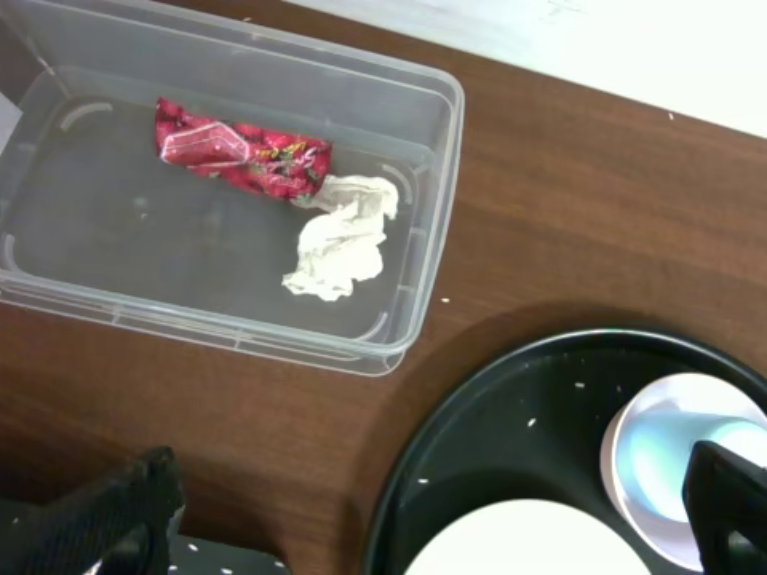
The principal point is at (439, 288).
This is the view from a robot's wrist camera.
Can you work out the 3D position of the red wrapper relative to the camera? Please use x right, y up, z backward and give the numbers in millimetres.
(-123, 94, -386)
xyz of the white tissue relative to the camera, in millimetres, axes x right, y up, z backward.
(-68, 36, -367)
